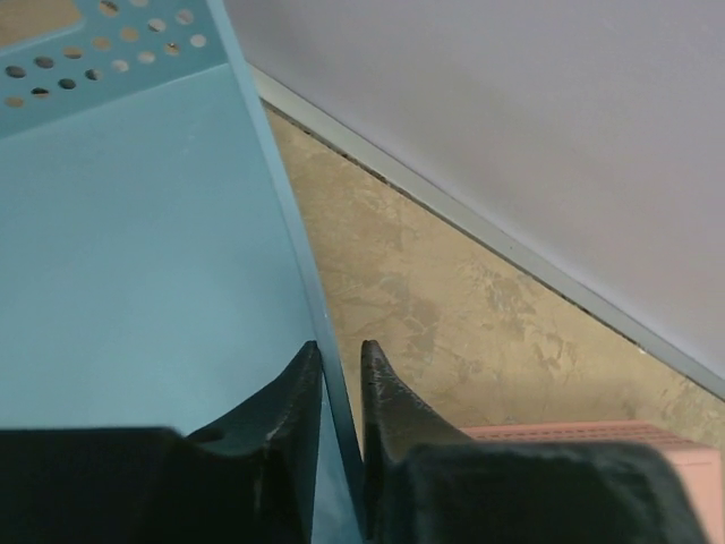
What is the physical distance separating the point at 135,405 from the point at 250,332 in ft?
0.209

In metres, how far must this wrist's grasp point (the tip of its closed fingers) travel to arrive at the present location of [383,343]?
0.244

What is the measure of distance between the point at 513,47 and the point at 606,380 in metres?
0.375

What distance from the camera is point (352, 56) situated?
0.322 metres

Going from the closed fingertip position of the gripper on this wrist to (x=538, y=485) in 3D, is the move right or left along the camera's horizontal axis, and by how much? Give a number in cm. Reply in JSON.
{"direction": "right", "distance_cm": 2.0}

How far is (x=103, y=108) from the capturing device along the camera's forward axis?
243mm

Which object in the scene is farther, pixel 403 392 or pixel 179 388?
pixel 179 388

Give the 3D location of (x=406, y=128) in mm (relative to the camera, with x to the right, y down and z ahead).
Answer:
(32, -126, 376)

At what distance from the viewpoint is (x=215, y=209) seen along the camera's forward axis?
223mm

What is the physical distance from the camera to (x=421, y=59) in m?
0.297

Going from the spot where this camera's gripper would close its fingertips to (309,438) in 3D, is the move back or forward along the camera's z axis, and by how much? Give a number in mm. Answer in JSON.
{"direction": "back", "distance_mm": 50}

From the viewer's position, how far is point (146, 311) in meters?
0.214

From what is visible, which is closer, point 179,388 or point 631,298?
point 179,388

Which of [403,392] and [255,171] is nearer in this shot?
[403,392]

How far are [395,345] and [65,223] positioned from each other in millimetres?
261

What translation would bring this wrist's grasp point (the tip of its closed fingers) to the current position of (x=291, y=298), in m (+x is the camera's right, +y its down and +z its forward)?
(-0.028, -0.014, 0.060)

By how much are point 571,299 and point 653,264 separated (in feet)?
0.299

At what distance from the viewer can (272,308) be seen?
208mm

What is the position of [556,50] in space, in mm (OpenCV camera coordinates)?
(107, -128, 248)

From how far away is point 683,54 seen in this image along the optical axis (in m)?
0.220

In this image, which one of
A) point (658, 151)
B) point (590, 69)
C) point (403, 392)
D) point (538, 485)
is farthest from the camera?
point (658, 151)

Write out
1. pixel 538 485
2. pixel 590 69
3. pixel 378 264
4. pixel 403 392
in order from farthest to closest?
pixel 378 264 → pixel 590 69 → pixel 403 392 → pixel 538 485

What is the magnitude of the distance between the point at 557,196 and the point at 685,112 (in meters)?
0.126

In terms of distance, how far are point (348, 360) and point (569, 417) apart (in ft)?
0.821

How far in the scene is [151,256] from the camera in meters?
0.221

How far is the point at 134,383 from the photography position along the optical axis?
0.679 feet

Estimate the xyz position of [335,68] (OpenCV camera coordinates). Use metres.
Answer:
(-0.025, -0.163, 0.344)
